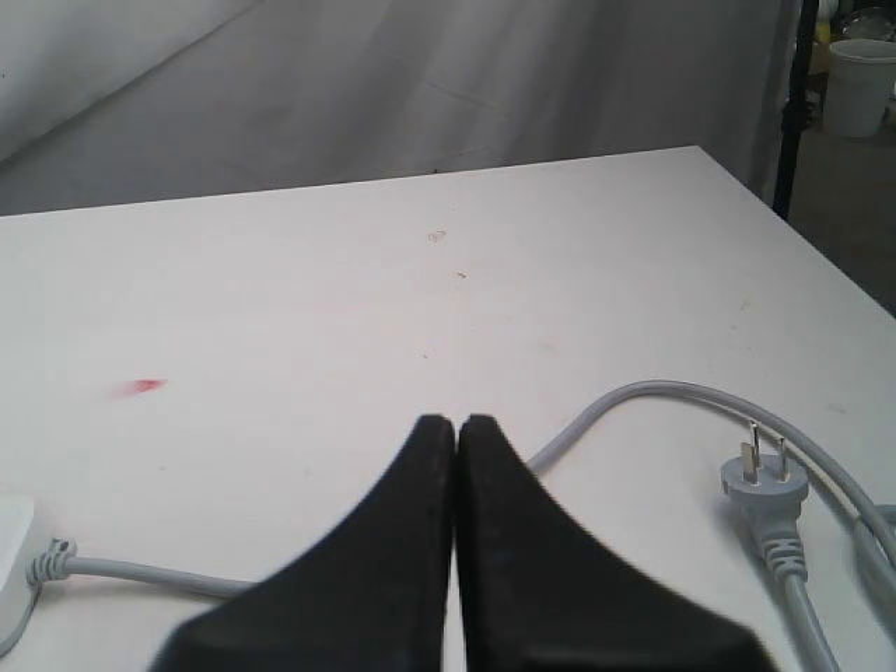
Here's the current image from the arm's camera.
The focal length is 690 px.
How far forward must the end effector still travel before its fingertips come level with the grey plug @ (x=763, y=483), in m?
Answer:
It's 0.150m.
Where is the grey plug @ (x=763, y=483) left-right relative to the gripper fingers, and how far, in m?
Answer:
Roughly 0.135m right.
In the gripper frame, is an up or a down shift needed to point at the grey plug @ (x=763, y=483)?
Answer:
Move down.
